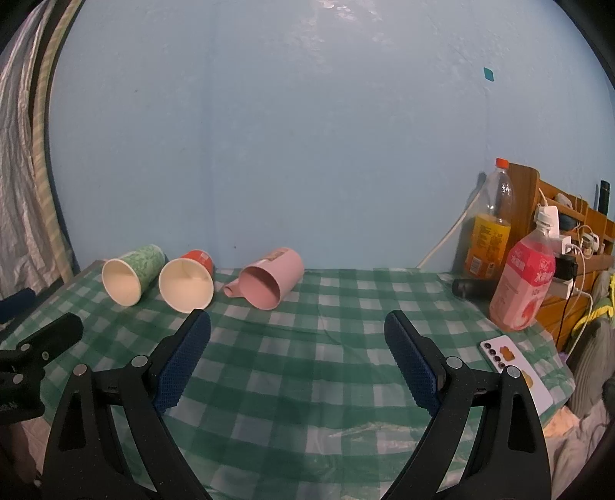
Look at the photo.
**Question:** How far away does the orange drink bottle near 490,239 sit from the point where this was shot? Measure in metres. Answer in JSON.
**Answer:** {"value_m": 0.346}

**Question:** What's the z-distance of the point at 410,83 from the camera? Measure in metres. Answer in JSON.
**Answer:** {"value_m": 0.317}

